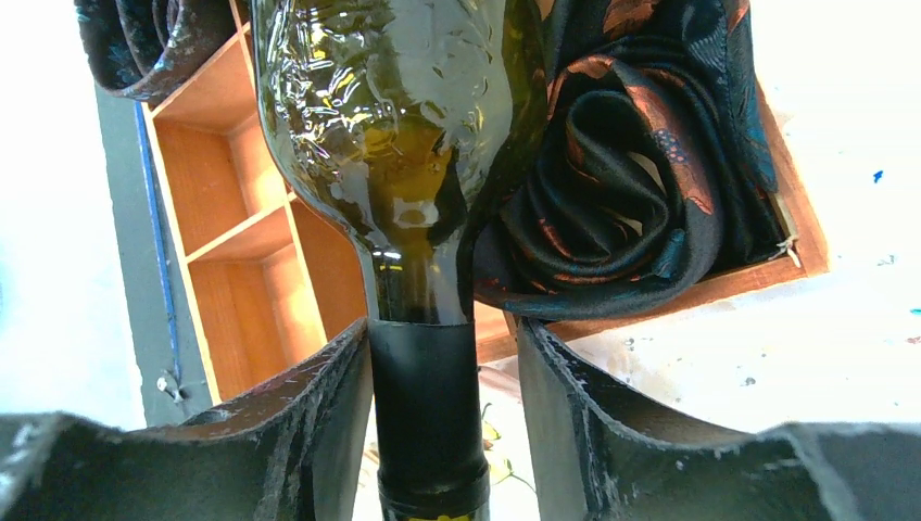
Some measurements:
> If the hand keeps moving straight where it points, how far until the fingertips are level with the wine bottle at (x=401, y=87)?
7 mm
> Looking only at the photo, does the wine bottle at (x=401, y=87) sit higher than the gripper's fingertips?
yes
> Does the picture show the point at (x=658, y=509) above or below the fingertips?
below
